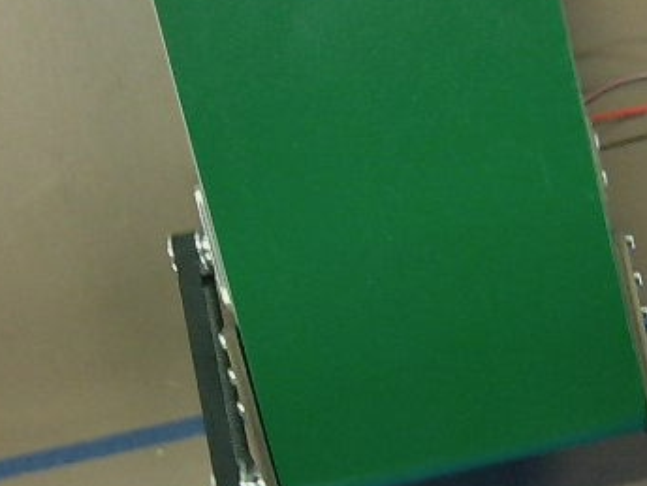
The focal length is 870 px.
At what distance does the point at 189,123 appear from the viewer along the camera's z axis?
1.128 ft

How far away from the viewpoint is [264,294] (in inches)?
13.60

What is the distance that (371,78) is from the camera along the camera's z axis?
33.6 centimetres

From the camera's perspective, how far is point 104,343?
42.8 cm

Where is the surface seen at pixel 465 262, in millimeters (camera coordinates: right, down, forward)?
(55, 8, 337)

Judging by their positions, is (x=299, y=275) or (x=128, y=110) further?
(x=128, y=110)

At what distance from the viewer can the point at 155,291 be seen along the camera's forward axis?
424mm

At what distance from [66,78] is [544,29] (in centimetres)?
22.5

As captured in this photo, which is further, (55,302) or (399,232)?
(55,302)

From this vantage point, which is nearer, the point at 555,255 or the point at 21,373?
the point at 555,255

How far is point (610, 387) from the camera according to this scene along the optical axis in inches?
13.05

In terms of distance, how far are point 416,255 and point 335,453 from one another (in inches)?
3.36

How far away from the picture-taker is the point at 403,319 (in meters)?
0.341

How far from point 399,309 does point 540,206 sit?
0.220 ft

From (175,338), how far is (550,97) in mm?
209

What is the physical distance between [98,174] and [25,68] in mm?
60

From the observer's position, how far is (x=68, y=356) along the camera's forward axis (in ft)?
1.413

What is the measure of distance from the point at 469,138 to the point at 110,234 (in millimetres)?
186

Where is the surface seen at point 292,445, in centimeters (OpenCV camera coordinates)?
(-1.3, 8.1, 34.7)

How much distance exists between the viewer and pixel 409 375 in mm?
342

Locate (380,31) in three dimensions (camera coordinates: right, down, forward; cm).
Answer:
(2.2, -7.9, 33.5)
